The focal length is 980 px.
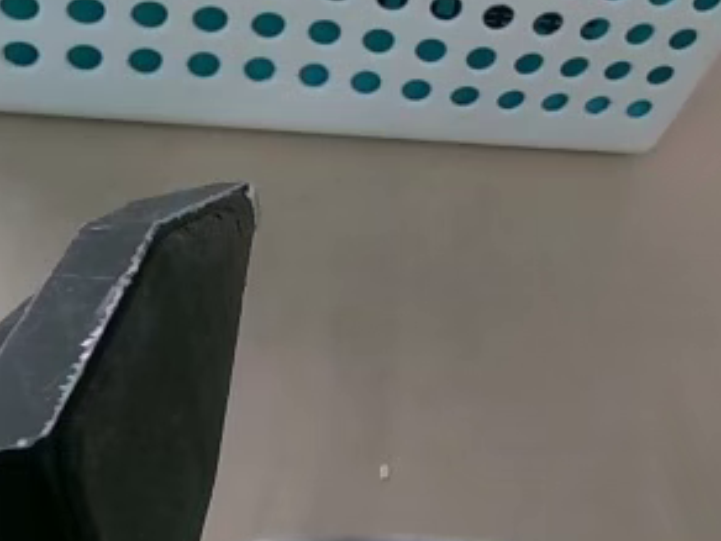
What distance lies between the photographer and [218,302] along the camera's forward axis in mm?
92

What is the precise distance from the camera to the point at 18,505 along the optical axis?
0.061 metres

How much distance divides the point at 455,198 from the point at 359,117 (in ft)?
0.107

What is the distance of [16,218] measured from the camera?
215mm

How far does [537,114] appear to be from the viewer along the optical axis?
262mm

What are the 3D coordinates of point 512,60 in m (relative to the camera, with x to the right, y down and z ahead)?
(0.039, -0.054, 0.245)

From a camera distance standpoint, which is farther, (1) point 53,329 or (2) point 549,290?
(2) point 549,290

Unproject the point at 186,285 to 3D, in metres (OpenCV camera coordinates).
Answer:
(-0.014, 0.001, 0.081)

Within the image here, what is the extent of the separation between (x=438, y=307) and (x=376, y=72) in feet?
0.199

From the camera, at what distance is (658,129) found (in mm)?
275

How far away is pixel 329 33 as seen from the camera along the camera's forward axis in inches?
9.08

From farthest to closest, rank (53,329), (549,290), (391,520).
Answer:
1. (549,290)
2. (391,520)
3. (53,329)

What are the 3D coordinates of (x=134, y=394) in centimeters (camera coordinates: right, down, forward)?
(-1.5, 0.8, 7.0)

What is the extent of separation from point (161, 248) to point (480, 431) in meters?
0.140

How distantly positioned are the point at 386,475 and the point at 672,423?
0.069 meters

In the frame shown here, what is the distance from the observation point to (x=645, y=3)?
9.29 inches

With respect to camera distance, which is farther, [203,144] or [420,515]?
[203,144]

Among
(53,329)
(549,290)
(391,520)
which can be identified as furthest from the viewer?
(549,290)

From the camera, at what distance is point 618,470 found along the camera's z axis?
0.680ft

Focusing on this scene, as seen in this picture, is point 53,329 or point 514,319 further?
point 514,319

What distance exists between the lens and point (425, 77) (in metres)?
0.246

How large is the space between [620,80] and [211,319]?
19.6 cm

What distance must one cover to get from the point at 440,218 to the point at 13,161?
10.0cm
